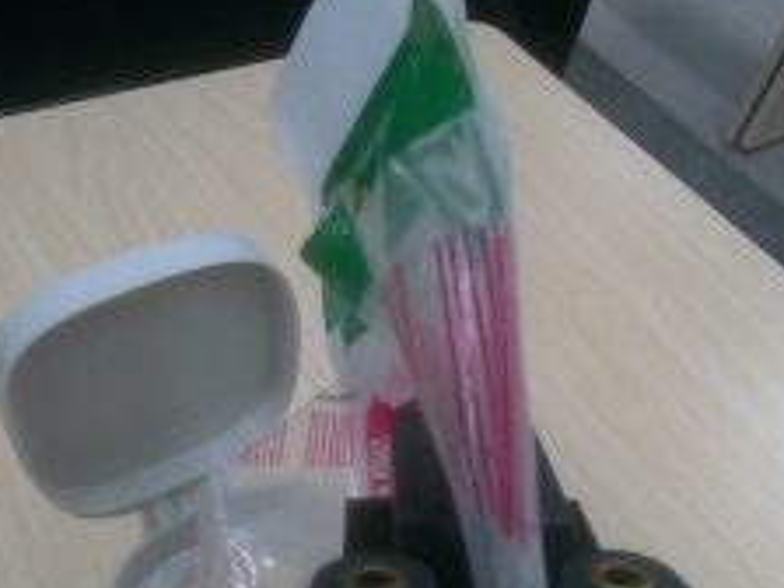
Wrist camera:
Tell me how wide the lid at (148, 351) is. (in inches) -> Around 2.9 inches, I'd say.
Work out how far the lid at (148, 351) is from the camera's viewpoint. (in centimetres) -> It's roughly 17.8 centimetres from the lens.
